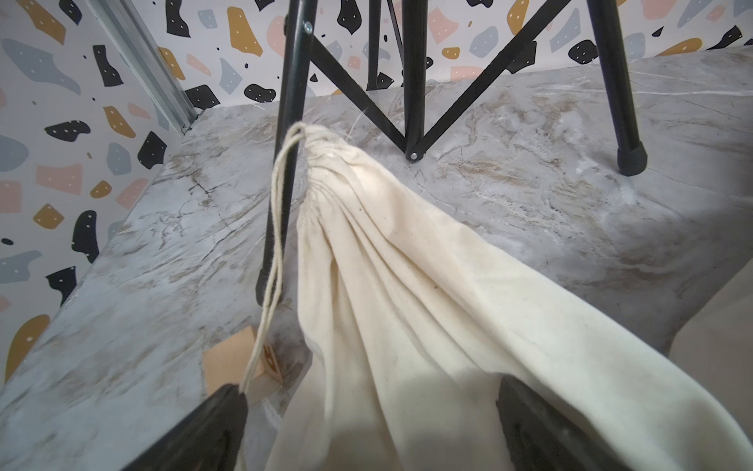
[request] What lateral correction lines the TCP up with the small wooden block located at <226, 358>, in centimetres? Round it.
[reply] 8 cm left
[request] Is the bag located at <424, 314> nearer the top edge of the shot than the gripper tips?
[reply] yes
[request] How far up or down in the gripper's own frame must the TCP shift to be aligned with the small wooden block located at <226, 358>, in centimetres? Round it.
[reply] 3 cm down
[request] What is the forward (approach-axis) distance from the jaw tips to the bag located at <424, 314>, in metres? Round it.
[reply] 0.02 m
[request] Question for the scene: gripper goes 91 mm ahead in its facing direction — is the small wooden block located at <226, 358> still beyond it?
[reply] no
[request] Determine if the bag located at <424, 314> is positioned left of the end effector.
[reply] no
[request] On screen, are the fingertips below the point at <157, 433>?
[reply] no
